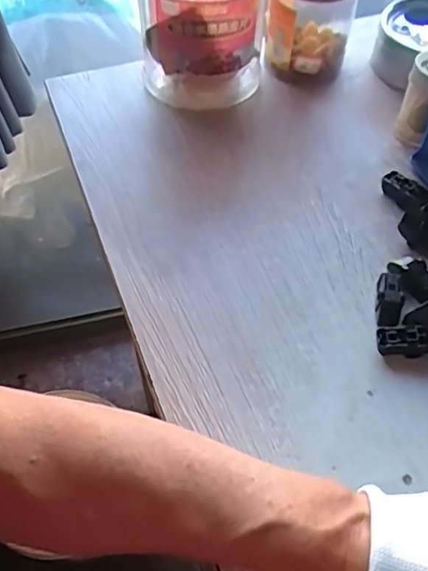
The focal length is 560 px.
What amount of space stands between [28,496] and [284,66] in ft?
1.642

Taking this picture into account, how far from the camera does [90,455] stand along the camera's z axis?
11.13 inches

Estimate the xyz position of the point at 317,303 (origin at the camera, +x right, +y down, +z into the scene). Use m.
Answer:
(0.083, 0.015, 0.443)

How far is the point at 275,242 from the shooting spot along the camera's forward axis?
1.585ft

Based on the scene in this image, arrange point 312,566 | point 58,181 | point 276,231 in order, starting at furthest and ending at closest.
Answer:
point 58,181
point 276,231
point 312,566

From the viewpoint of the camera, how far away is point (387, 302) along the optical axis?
0.425 m

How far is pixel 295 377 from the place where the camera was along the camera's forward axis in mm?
404

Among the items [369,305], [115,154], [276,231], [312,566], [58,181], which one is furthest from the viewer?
[58,181]

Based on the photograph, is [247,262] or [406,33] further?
[406,33]

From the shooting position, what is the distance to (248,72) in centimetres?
58.8

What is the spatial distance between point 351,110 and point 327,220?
0.532ft

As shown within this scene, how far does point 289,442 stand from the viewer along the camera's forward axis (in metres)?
0.375

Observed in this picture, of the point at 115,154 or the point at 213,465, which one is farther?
the point at 115,154

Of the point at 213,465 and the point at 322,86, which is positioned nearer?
the point at 213,465

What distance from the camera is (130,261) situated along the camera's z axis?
465 mm

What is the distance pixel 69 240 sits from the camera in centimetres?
129.5

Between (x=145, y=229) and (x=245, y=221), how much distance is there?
0.089 m

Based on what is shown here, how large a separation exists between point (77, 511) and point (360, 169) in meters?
0.396

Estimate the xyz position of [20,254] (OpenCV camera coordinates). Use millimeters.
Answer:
(-435, -67, 1280)

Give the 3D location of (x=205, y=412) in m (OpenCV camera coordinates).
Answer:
(-0.006, 0.091, 0.390)

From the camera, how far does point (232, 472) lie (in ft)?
0.976

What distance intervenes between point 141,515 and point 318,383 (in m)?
0.172

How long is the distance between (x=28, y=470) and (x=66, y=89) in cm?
43.1
